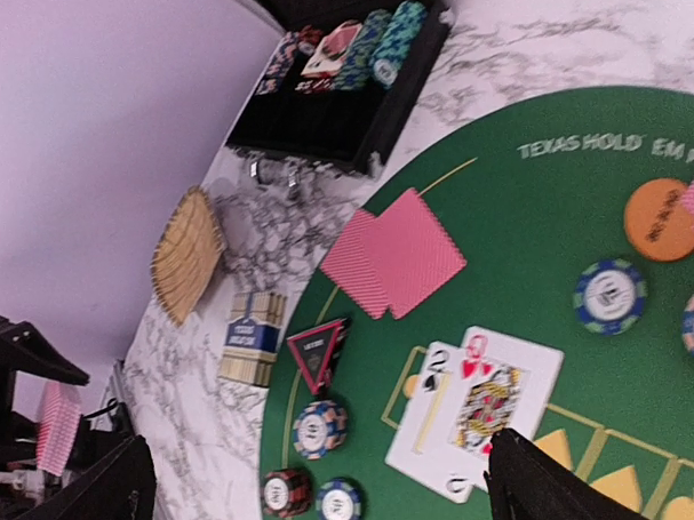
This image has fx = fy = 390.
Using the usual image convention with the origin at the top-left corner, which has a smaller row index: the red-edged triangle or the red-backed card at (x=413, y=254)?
The red-backed card.

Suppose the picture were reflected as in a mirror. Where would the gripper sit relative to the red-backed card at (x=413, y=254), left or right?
Right.

